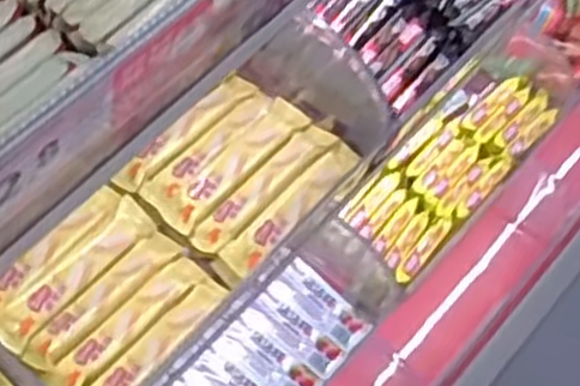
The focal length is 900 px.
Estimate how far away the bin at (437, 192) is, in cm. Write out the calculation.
Opposite edges: (539, 71), (376, 252)
Real size ≈ 28.0 cm
Apparent size = √((539 − 376)² + (252 − 71)²) = 244 px
Distance from the camera = focal length × real size / apparent size = 900 × 28.0 / 244 = 103.3 cm
